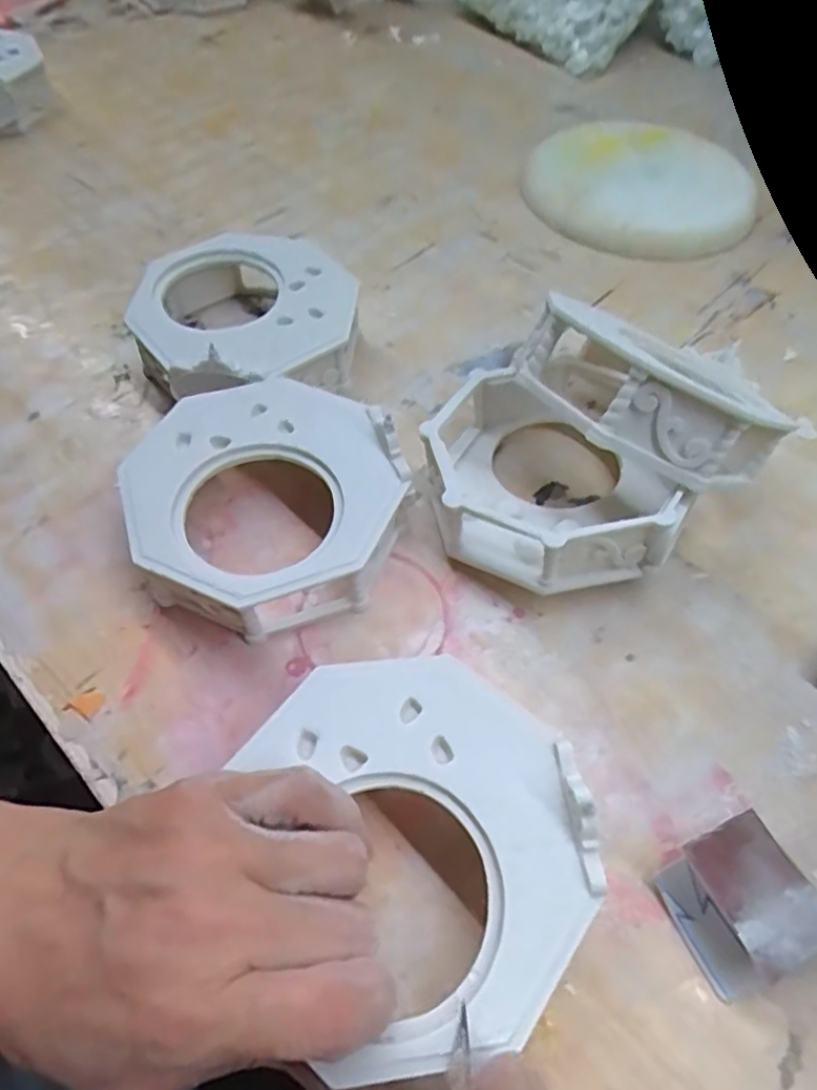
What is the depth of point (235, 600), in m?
0.272
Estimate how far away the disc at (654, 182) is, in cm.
48.5
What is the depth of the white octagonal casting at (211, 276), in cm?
35.5
